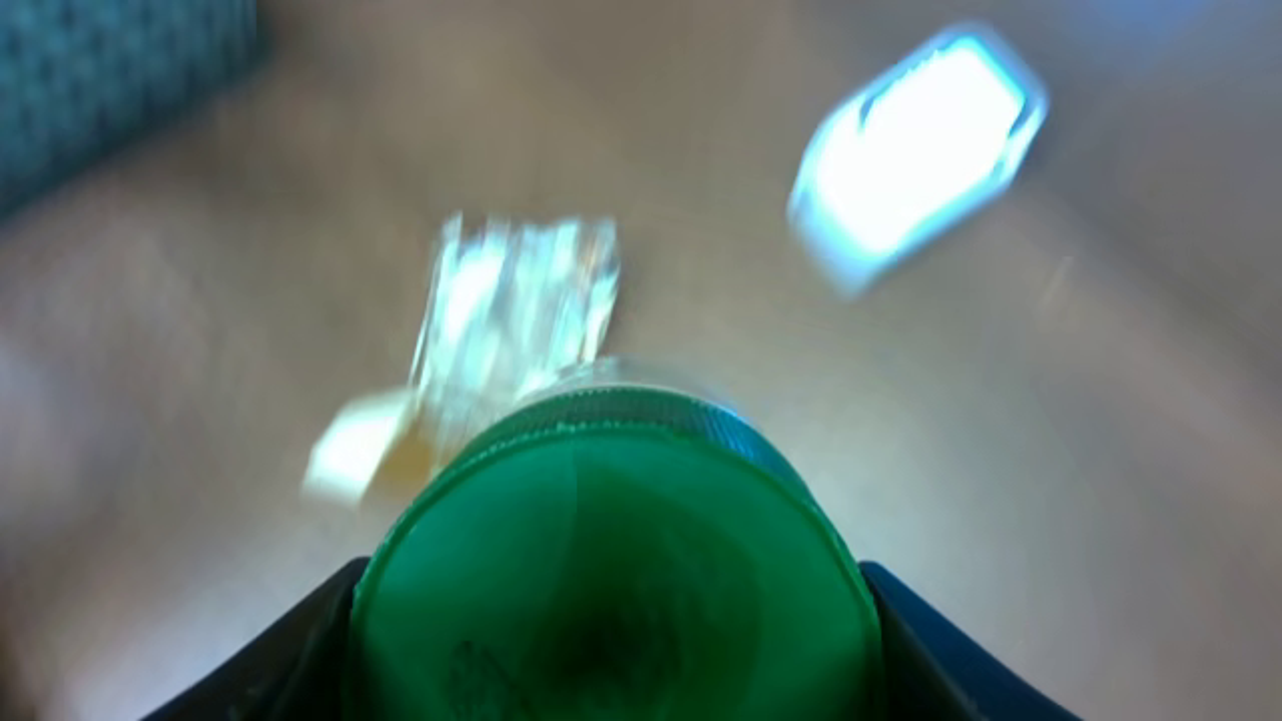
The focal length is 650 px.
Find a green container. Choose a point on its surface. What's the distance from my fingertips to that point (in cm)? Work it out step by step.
Where the fingertips would meet: pixel (633, 596), depth ≈ 9.5 cm
Green container: pixel (611, 579), depth ≈ 7.3 cm
Forward = object depth - fingertip depth = 7.3 - 9.5 = -2.2 cm
Right of the fingertips ≈ -0.2 cm
Down from the fingertips ≈ -1.0 cm
Total distance = sqrt(forward^2 + right^2 + down^2) = sqrt((-2.2)^2 + (-0.2)^2 + (-1.0)^2) = 2.4 cm
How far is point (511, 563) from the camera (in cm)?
7.3
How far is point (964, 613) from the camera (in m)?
0.391
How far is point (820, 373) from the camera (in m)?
0.442
